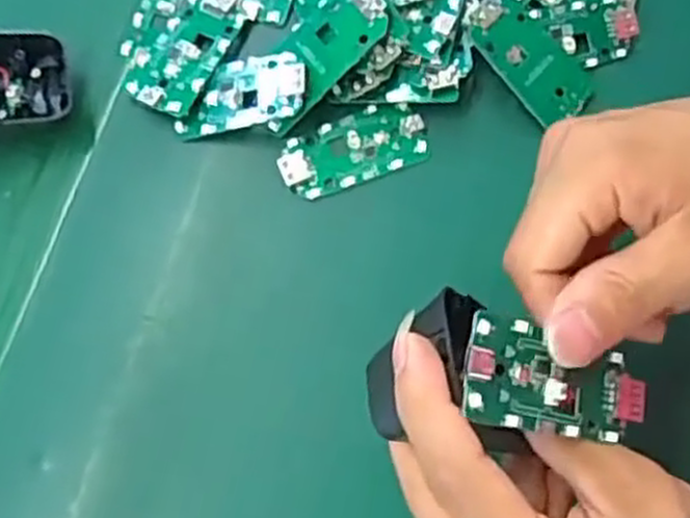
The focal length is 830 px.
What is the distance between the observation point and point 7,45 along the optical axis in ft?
1.223

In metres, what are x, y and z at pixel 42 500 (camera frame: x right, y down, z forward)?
(-0.114, 0.092, 0.340)

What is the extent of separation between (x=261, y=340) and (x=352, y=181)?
0.254 feet

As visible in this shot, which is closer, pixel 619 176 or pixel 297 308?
pixel 619 176

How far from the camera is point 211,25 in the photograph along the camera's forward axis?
37.4 cm

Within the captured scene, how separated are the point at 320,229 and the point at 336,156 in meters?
0.033

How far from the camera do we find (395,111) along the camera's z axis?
365mm

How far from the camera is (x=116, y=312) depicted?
35.5cm

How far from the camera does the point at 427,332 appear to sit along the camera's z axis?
251 mm

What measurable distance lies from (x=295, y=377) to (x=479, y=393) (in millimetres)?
122

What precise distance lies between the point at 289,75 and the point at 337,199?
5.6 centimetres

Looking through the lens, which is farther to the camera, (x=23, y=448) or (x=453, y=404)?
(x=23, y=448)

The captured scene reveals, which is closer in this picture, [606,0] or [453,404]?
[453,404]

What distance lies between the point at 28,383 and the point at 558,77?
0.256 meters

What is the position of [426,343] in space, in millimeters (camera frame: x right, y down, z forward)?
(24, 25, 246)

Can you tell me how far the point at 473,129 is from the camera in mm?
362

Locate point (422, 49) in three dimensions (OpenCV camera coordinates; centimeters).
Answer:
(3.3, -8.9, 35.0)

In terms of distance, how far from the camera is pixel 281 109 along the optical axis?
35.0 cm

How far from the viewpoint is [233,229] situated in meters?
0.358

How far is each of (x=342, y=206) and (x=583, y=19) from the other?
13.9 centimetres

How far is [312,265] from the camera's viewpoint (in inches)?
13.90
